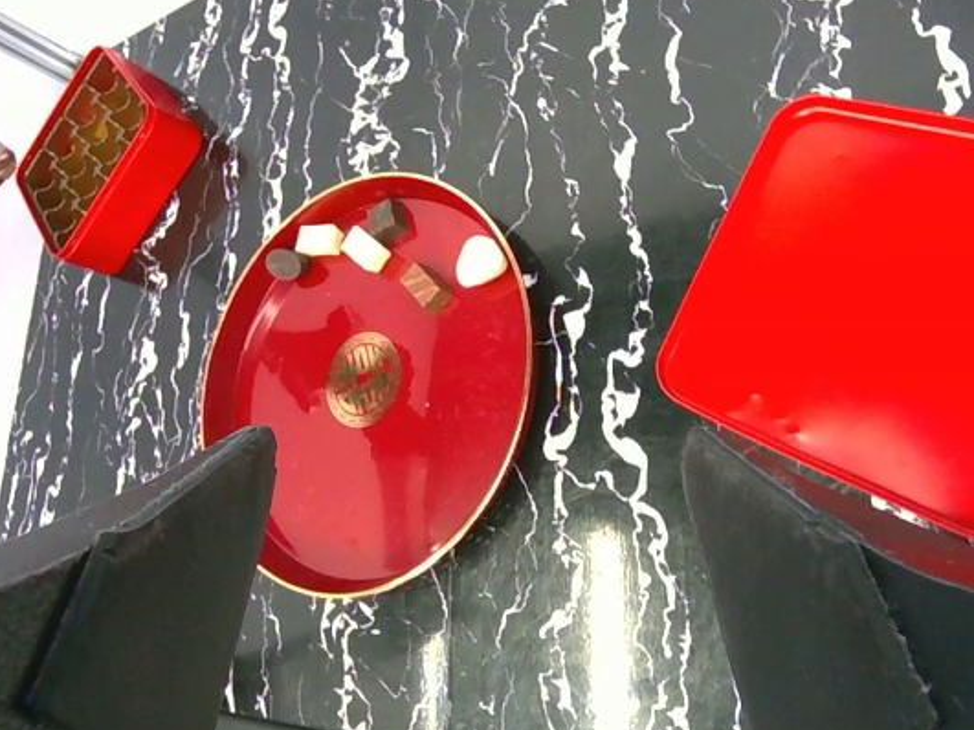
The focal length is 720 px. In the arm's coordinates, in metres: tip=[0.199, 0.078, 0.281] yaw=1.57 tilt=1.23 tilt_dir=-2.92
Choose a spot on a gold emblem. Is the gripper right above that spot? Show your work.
Gold emblem: pixel (364, 369)
Where the gripper would land: (759, 518)
Gap right in the picture ≈ -0.263 m
Gap up in the picture ≈ 0.117 m
Picture right, in the arm's axes = (cos(yaw), sin(yaw)) = (cos(1.57), sin(1.57)) = (0.001, 1.000)
Picture up, in the arm's axes = (-sin(yaw), cos(yaw)) = (-1.000, 0.001)
Move = gap right × picture right + gap up × picture up = -0.263 × (0.001, 1.000) + 0.117 × (-1.000, 0.001) = (-0.117, -0.263) m
Target = tip + move = (0.199, 0.078) + (-0.117, -0.263) = (0.082, -0.185) m
Distance to move = √((-0.117)² + (-0.263)²) = 0.288 m
Lined up (within 0.02 m)? 0.288 ≥ 0.02, so no
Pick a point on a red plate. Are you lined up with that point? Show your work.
Red plate: pixel (393, 402)
Where the gripper would land: (759, 518)
Gap right in the picture ≈ -0.236 m
Gap up in the picture ≈ 0.089 m
Picture right, in the arm's axes = (cos(yaw), sin(yaw)) = (cos(1.57), sin(1.57)) = (0.001, 1.000)
Picture up, in the arm's axes = (-sin(yaw), cos(yaw)) = (-1.000, 0.001)
Move = gap right × picture right + gap up × picture up = -0.236 × (0.001, 1.000) + 0.089 × (-1.000, 0.001) = (-0.089, -0.236) m
Target = tip + move = (0.199, 0.078) + (-0.089, -0.236) = (0.110, -0.158) m
Distance to move = √((-0.089)² + (-0.236)²) = 0.252 m
Lined up (within 0.02 m)? 0.252 ≥ 0.02, so no
